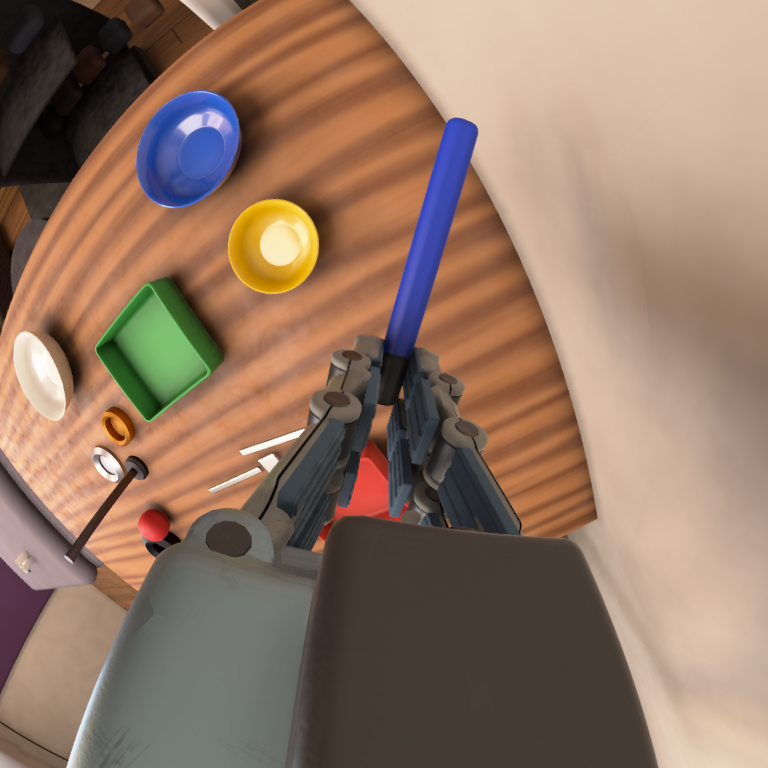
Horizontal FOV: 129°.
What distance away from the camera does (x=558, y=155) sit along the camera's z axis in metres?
0.150

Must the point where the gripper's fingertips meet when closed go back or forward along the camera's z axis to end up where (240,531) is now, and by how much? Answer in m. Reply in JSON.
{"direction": "back", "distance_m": 0.100}

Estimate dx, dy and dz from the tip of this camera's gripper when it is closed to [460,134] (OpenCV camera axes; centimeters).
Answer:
(2.9, -10.7, -4.4)

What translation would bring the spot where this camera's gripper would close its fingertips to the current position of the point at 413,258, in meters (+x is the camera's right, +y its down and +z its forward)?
(0.011, -0.060, -0.019)

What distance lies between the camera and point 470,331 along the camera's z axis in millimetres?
388

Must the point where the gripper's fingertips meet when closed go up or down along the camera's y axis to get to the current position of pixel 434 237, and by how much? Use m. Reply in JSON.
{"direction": "up", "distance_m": 0.068}

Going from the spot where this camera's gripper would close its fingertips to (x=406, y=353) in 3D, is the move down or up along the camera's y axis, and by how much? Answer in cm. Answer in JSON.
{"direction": "up", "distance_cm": 2.3}

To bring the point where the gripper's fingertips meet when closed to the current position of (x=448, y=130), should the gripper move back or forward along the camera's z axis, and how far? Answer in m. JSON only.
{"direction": "back", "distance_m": 0.043}

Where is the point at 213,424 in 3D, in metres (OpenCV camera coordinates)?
(-0.251, 0.060, 0.456)

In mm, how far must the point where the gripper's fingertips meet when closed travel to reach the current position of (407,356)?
24

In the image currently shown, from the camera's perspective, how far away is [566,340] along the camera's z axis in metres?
0.334

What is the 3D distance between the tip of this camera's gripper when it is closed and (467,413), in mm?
310

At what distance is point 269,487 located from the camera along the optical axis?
6.5 centimetres

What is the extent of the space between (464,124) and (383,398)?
12.5 centimetres

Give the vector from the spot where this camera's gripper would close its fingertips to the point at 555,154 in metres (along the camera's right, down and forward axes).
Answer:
(0.102, -0.147, 0.003)

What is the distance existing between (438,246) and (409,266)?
1.4cm

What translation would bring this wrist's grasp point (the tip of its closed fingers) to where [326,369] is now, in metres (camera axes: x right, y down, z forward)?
(-0.071, -0.027, 0.264)

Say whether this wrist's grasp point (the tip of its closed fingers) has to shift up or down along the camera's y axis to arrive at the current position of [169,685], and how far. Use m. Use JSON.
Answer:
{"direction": "down", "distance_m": 0.026}

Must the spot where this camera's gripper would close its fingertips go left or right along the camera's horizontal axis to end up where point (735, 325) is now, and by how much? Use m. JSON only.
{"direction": "right", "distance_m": 0.142}
